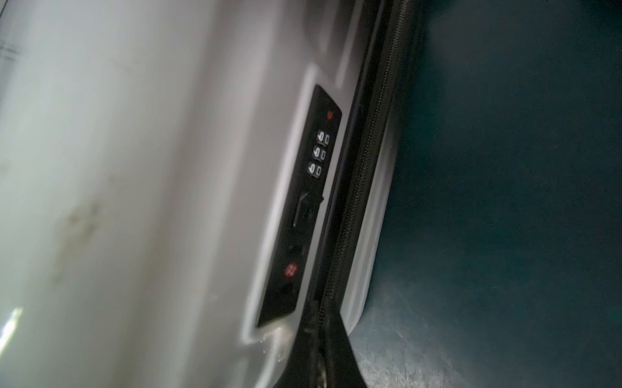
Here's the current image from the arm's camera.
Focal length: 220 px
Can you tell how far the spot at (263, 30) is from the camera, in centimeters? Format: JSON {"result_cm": 8.0}
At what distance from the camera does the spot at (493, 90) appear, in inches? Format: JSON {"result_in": 7.9}
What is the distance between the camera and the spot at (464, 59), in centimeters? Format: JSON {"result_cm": 21.9}
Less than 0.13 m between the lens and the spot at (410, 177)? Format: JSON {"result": false}
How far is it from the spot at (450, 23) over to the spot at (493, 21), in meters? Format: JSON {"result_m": 0.038}
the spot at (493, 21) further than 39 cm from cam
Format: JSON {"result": false}
